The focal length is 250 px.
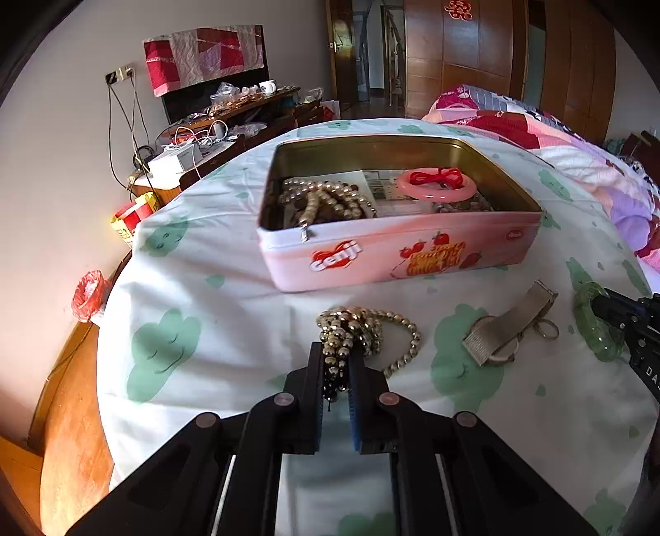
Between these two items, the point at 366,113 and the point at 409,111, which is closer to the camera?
the point at 409,111

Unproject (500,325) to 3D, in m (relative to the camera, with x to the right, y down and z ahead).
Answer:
(0.095, 0.024, 0.119)

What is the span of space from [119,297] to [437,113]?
1.13 m

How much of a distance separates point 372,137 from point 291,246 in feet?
0.56

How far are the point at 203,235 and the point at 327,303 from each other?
0.414 ft

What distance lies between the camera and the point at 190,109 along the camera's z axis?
0.99 metres

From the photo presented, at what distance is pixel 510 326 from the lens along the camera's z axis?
0.391 ft

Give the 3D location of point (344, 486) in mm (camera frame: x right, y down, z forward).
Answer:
(5, 84, 80)

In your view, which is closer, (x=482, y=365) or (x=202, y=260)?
(x=482, y=365)

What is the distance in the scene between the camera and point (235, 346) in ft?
0.42

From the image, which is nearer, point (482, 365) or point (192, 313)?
point (482, 365)

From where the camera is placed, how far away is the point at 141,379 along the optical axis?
109 millimetres

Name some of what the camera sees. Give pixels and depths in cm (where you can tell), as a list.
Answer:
- cluttered wooden cabinet (230, 112): 95.9 cm
- pearl necklace (325, 201)
- pink tin box (395, 256): 14.5 cm
- ring (538, 335)
- gold bead necklace (362, 326)
- pink bangle (436, 189)

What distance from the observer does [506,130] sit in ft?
1.81

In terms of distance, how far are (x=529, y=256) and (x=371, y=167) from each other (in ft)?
0.60

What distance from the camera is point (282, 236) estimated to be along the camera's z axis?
12.7 centimetres

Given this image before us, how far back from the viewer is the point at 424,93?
217.0cm

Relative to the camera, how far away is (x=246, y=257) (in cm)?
17.8
